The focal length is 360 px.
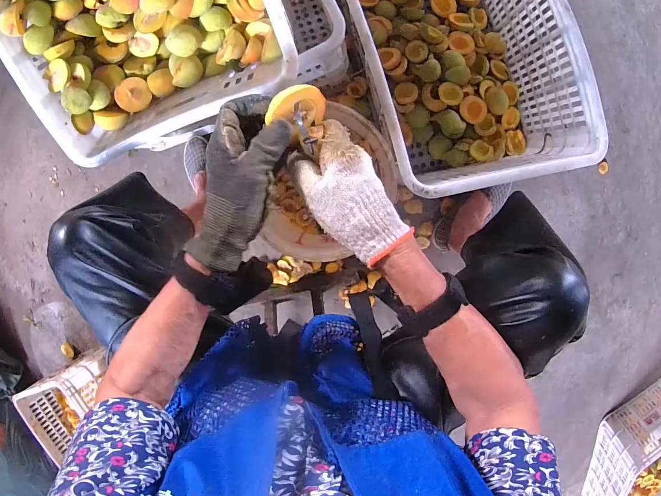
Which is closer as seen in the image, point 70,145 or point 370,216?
point 370,216

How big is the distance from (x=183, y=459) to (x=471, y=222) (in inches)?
23.40

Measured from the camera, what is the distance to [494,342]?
0.924 feet

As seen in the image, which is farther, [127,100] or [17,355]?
[17,355]

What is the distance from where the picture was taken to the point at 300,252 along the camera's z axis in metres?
0.580

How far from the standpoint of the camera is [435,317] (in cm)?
29.8

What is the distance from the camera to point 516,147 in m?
0.647

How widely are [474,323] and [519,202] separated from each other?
313 millimetres

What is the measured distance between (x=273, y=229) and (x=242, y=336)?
247 mm

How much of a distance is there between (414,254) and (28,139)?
1152 mm

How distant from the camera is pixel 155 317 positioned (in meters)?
0.297

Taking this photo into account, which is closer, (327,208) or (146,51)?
(327,208)

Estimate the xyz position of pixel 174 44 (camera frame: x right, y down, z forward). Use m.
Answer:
(-0.202, -0.275, 0.385)

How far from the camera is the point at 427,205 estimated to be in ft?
2.470

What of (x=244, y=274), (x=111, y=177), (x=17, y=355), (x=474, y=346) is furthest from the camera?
(x=17, y=355)

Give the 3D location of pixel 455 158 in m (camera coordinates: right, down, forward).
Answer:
(0.250, -0.170, 0.652)

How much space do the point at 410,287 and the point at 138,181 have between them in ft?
1.569

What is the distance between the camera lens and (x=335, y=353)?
40.1cm

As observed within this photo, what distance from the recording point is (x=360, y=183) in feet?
0.949

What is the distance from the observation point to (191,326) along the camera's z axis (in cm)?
31.4

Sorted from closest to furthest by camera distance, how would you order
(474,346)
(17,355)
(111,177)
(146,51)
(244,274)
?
(474,346), (244,274), (146,51), (111,177), (17,355)

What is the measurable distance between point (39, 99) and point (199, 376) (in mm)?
434

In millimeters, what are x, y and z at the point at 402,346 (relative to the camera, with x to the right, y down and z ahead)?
(89, 119, 413)
